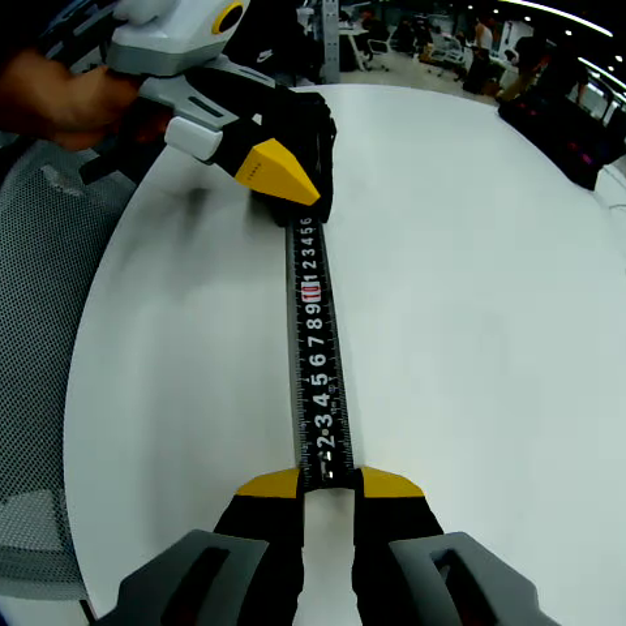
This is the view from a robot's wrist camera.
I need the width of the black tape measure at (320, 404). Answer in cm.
2
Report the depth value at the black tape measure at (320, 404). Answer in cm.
12
